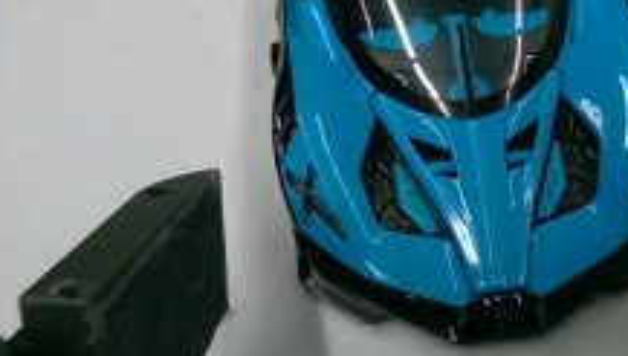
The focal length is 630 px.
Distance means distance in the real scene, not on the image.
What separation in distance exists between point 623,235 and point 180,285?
0.217 feet

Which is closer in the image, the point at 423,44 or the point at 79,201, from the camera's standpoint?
the point at 423,44

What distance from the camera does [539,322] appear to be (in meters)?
0.096

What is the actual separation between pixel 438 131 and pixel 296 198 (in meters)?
0.026

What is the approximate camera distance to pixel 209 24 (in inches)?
6.07

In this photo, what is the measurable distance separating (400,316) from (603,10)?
6.4 cm

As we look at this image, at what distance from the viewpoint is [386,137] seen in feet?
0.338

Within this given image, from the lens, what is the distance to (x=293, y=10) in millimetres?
112

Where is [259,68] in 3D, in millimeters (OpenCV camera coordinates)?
(-12, -25, 145)

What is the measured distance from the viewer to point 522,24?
103 millimetres

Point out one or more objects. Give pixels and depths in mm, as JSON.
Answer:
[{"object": "blue toy car", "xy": [476, 102], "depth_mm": 100}]

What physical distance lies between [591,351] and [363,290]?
42 mm

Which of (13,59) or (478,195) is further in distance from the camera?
(13,59)

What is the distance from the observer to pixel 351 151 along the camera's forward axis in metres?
0.103

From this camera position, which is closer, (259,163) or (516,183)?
(516,183)

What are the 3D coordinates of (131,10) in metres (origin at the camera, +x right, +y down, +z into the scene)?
(-0.044, -0.041, 0.160)

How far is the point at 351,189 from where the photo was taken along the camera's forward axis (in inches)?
4.02

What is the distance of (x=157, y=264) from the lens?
7.5 cm
